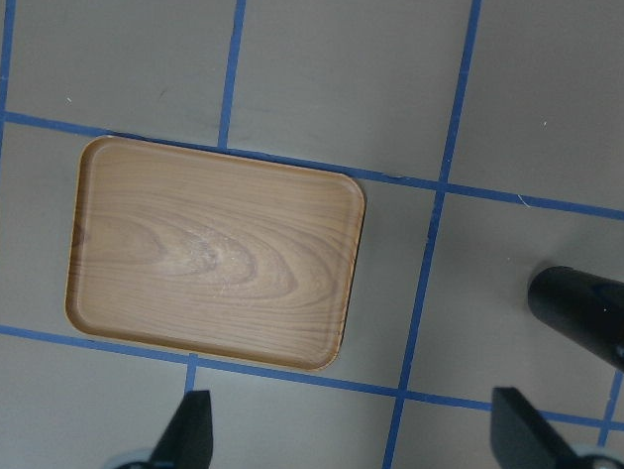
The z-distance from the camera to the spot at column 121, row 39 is 487 millimetres.
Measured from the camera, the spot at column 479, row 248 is 509 millimetres away.
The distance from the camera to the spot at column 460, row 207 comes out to 504 millimetres.
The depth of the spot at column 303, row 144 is 498 millimetres.
